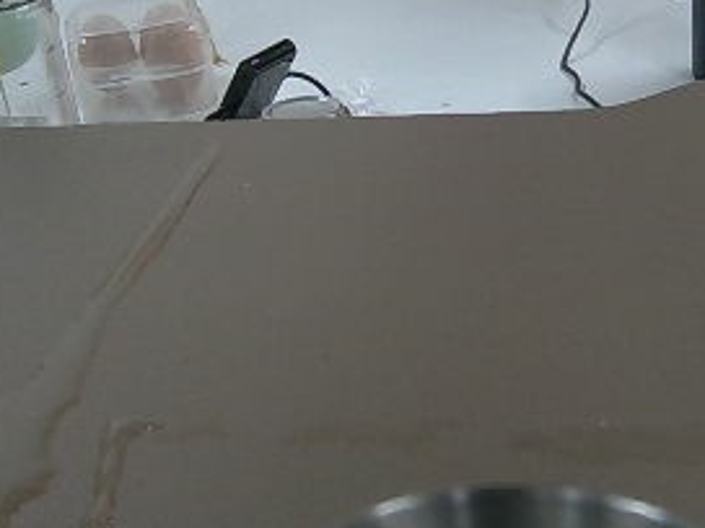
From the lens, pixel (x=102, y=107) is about 873 mm away.
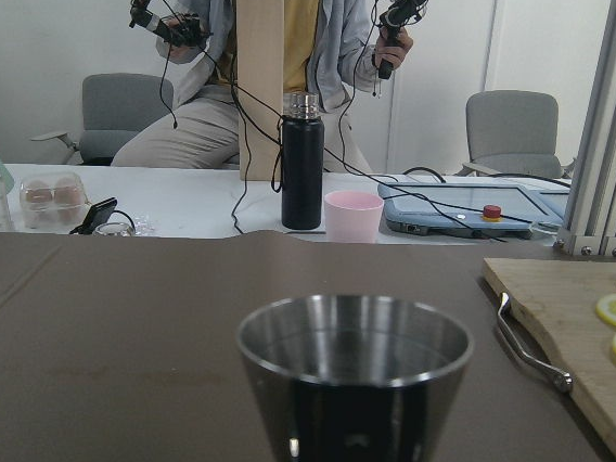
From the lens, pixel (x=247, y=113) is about 1090 mm away.
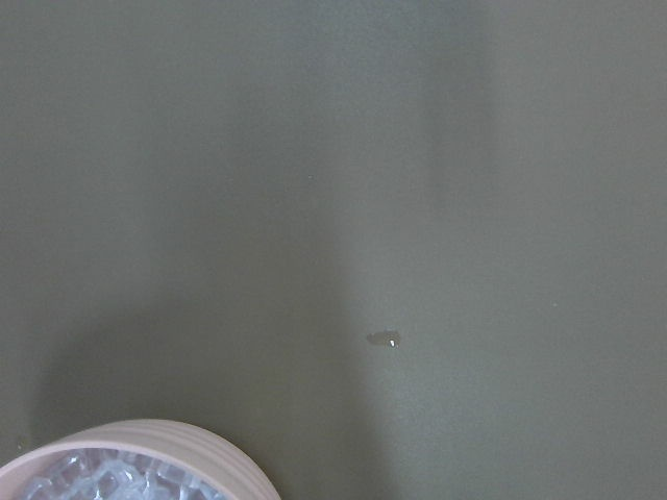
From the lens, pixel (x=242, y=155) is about 319 mm away.
